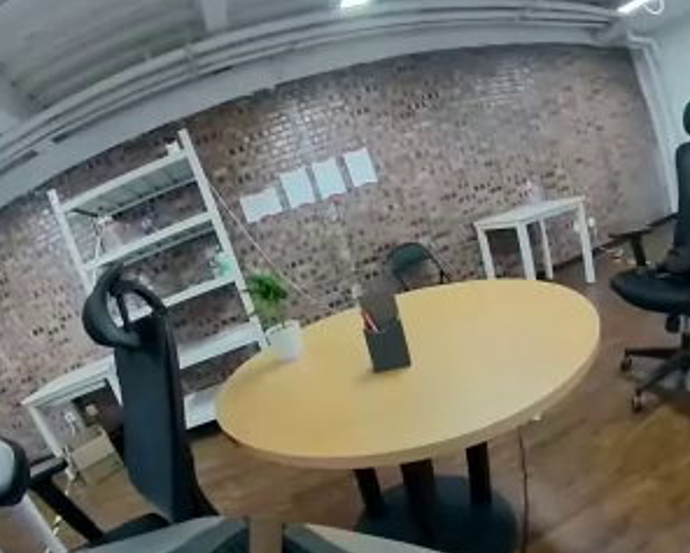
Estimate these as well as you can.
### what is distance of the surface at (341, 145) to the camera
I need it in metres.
2.913m.

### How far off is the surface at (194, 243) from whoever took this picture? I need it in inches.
102.0in.

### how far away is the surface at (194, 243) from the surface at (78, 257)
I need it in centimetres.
91.9cm.

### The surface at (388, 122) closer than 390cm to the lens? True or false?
True.

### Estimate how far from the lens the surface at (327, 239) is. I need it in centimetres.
288.8cm.

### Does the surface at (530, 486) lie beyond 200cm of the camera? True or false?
False.

